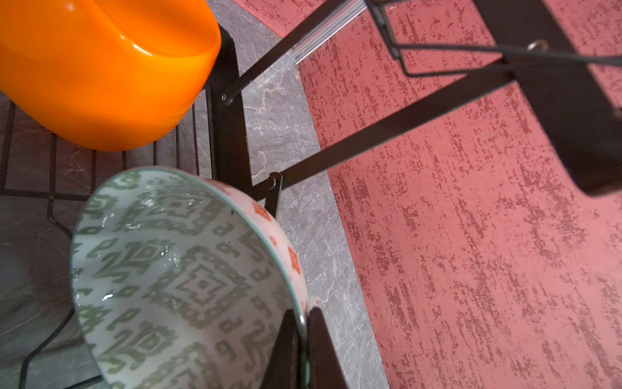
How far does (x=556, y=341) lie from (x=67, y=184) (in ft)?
1.924

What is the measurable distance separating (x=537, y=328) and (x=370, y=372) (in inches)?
9.88

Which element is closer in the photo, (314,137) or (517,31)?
(517,31)

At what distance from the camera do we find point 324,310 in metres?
0.339

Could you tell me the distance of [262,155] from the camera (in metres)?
0.322

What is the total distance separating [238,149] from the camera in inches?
7.94

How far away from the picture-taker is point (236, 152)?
0.664 feet

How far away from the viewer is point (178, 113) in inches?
6.54

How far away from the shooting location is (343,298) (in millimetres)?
386

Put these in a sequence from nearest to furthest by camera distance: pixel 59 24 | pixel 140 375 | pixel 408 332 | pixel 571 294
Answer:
pixel 59 24, pixel 140 375, pixel 571 294, pixel 408 332

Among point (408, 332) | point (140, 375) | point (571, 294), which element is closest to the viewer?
point (140, 375)

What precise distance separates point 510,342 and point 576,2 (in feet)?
1.517

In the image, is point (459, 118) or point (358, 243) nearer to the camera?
point (459, 118)

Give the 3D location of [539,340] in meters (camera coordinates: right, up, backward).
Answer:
(0.331, -0.198, -0.380)

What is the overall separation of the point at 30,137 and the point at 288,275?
185 mm

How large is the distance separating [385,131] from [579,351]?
461mm

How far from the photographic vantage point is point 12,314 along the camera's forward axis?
11.9 centimetres

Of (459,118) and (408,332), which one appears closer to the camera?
(459,118)

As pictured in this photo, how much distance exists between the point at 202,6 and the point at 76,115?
0.098m

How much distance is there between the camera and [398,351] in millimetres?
484

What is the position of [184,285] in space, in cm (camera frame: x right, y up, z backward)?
(-7.6, -5.1, -14.4)

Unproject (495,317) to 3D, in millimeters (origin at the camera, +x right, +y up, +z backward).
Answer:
(289, -180, -405)

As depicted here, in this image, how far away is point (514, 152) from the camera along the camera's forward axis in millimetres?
380
